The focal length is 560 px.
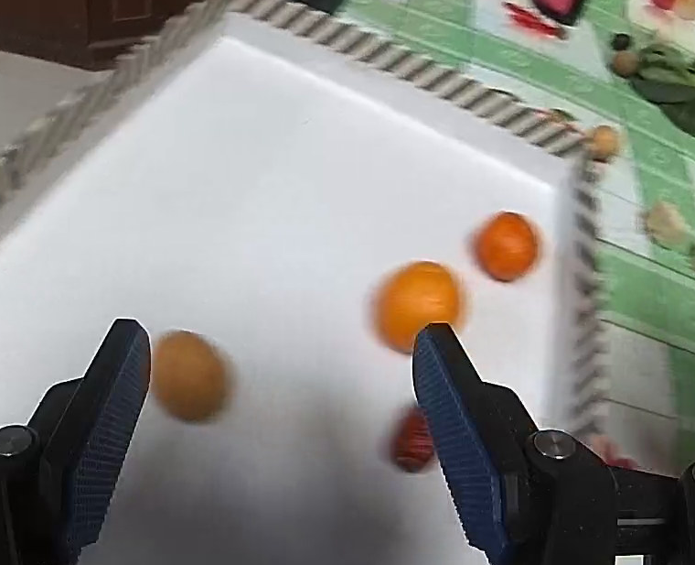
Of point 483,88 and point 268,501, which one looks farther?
point 483,88

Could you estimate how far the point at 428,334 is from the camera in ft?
0.384

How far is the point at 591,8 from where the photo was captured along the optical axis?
541 millimetres

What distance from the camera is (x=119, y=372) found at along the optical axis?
0.097 metres

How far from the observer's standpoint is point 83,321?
0.179 metres

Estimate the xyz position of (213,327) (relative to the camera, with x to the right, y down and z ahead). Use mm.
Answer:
(-47, 16, 195)

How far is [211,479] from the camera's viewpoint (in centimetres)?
16.4

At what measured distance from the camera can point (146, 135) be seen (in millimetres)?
237

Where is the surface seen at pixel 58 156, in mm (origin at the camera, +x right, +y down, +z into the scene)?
(-111, -47, 194)

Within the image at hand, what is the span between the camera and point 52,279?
18.2 cm

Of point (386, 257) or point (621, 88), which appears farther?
point (621, 88)

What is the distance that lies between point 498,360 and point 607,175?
0.186 m

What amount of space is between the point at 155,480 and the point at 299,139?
0.571 feet

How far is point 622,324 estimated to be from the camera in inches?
10.31

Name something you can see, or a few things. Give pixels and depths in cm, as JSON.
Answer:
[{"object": "red fruit", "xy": [411, 440], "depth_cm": 17.9}]

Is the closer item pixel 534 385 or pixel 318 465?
pixel 318 465

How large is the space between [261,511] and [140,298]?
85 mm

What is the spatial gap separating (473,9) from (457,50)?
9.3cm
